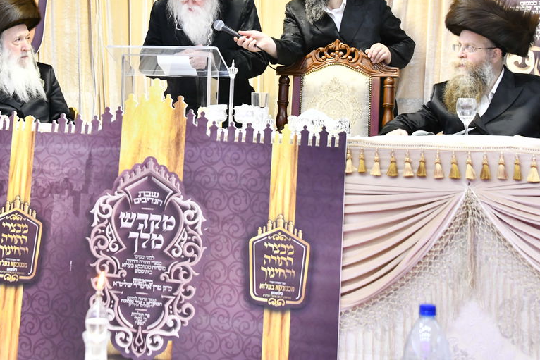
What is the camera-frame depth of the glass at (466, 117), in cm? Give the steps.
Opposite edges: (466, 97), (466, 134)
Physical span across the view ≈ 15.1 cm
Span in pixels = 134 − 97 = 37 px
Focal length ≈ 1210 px
Distance = focal length × physical span / span in pixels = 1210 × 15.1 / 37 = 493.8 cm
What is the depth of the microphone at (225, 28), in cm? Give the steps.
Opposite edges: (212, 25), (240, 35)
Physical span across the view ≈ 13.3 cm
Span in pixels = √((240 − 212)² + (35 − 25)²) = 30 px
Distance = focal length × physical span / span in pixels = 1210 × 13.3 / 30 = 536.4 cm
